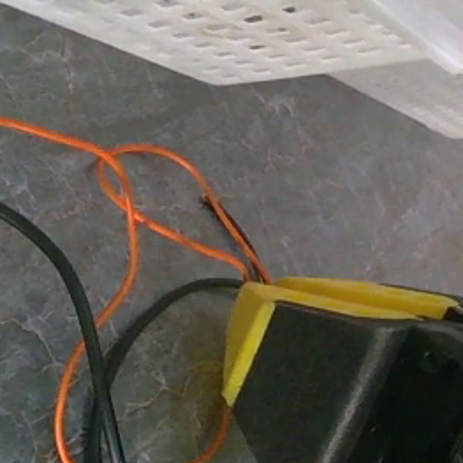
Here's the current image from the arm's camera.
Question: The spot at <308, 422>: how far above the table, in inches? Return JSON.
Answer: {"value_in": 1.9}

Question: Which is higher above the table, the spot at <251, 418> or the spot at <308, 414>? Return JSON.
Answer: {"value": "spot at <308, 414>"}

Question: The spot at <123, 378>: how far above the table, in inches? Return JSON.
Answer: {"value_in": 0.0}

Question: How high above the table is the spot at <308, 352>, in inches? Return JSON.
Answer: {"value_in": 2.1}

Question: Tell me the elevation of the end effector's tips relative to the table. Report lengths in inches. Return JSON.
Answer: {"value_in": 3.6}

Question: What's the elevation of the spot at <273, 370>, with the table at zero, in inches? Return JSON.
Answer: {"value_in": 1.6}

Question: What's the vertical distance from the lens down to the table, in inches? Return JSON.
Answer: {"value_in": 6.0}

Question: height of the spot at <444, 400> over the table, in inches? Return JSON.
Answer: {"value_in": 3.3}

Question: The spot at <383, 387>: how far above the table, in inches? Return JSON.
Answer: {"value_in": 2.8}

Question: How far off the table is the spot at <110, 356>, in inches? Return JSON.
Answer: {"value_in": 0.0}

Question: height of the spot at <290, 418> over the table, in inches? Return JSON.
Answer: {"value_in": 1.7}

